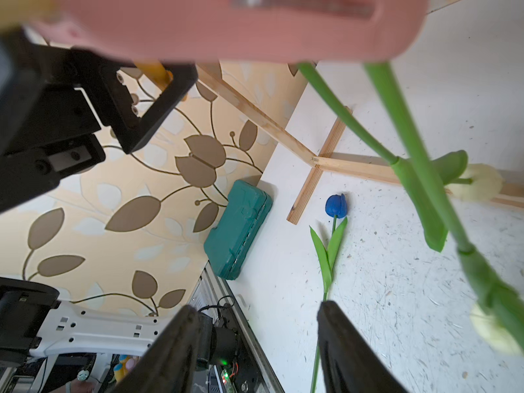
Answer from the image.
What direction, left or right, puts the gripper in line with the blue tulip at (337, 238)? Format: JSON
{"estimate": "right"}
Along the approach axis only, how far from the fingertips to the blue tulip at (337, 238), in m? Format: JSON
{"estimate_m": 0.243}
